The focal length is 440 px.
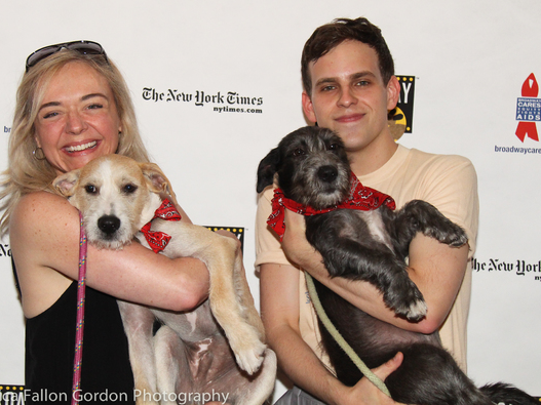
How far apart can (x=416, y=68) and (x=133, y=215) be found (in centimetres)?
282

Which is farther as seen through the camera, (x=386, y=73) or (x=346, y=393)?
(x=386, y=73)

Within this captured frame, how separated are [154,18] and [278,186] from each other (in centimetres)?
189

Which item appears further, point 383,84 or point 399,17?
point 399,17

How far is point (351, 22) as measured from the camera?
299 cm

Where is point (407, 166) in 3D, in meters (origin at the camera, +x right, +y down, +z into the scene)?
(0.89, -0.24, 2.92)

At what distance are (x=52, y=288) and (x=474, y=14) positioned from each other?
392 centimetres

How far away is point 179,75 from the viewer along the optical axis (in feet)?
12.5

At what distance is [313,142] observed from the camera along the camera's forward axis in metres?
2.90

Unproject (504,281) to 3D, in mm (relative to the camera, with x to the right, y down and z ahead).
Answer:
(2060, 696, 3947)

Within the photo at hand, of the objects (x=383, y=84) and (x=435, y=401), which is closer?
(x=435, y=401)

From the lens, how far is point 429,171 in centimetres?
274

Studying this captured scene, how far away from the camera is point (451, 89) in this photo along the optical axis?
3.92m

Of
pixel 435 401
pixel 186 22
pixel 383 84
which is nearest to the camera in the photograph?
pixel 435 401

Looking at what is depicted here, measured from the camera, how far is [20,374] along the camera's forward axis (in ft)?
12.4

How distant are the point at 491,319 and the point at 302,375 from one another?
2.13 m

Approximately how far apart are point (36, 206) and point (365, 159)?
201cm

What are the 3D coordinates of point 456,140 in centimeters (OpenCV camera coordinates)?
(163, -54, 394)

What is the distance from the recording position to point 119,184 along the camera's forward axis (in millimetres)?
2489

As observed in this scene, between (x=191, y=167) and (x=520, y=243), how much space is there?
2958 mm

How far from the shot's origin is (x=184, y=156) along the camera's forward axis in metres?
3.86

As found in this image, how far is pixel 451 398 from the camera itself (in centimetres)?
233

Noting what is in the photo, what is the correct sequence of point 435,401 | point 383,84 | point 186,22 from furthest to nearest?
point 186,22 > point 383,84 > point 435,401
